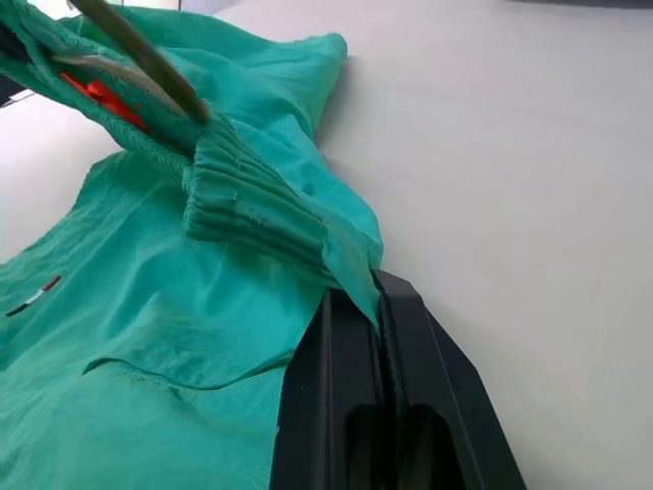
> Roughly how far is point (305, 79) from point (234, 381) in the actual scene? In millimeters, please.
219
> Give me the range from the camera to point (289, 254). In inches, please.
3.4
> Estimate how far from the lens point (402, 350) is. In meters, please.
0.064
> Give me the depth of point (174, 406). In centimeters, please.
12.7
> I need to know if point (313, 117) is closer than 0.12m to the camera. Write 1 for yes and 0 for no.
0
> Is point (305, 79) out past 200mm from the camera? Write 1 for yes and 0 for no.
1
